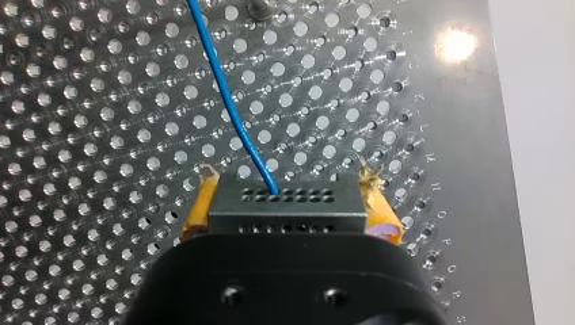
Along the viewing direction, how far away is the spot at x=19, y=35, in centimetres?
Around 27.3 cm.
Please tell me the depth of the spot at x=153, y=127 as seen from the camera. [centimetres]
Around 27.9 cm.
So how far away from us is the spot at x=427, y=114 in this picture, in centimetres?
Around 25.9 cm.
